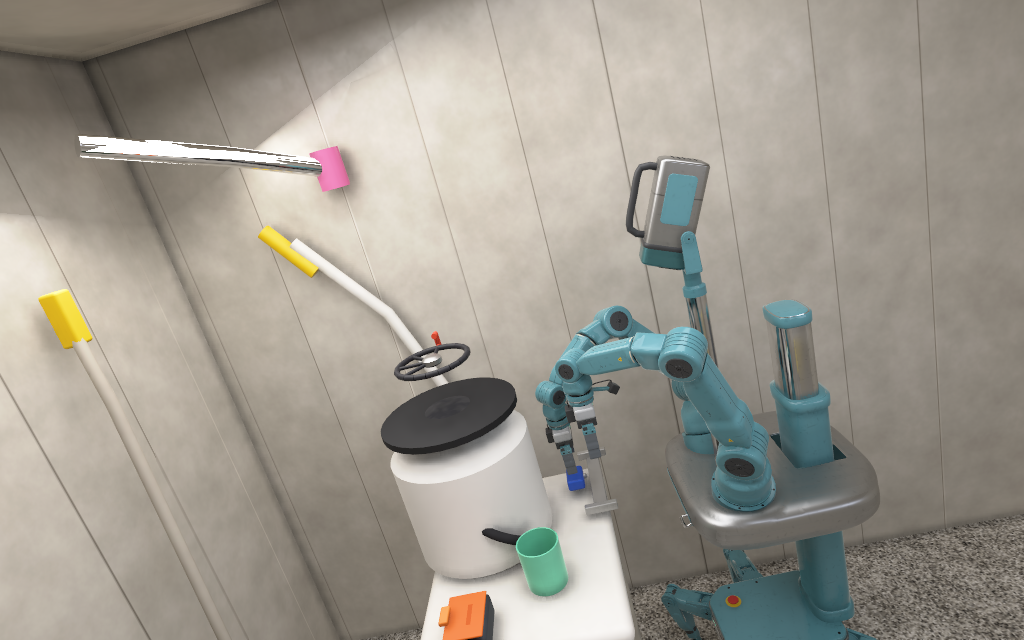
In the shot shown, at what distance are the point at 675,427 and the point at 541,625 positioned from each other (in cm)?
103.0

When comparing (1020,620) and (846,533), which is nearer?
(1020,620)

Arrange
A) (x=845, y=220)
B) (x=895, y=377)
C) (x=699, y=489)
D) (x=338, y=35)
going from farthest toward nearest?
(x=895, y=377), (x=845, y=220), (x=338, y=35), (x=699, y=489)

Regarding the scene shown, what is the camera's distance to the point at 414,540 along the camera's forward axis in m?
2.362

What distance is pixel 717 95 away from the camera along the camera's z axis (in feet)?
5.978

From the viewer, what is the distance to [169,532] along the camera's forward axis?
154.5cm

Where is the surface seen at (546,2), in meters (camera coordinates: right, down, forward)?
(0.101, -0.931, 1.757)

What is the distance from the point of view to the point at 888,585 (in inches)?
83.03

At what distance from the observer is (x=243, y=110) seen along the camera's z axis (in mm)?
1875

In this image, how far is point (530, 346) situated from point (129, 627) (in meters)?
1.371

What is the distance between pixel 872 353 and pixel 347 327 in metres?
1.819

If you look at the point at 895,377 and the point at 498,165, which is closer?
the point at 498,165

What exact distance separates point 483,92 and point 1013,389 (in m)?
2.081

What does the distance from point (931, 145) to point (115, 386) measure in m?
2.513

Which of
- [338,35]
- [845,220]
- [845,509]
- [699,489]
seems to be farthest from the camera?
[845,220]

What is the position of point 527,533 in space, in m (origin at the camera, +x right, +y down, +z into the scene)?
(0.038, 0.524, 1.469)

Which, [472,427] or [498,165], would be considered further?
[498,165]

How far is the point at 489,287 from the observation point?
79.97 inches

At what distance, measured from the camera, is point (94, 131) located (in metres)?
1.826

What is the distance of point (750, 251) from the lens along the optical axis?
6.455 ft

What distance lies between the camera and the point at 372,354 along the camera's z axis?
83.47 inches

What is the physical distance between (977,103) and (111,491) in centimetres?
270.3

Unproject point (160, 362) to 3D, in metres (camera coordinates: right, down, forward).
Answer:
(-1.096, 0.133, 1.868)
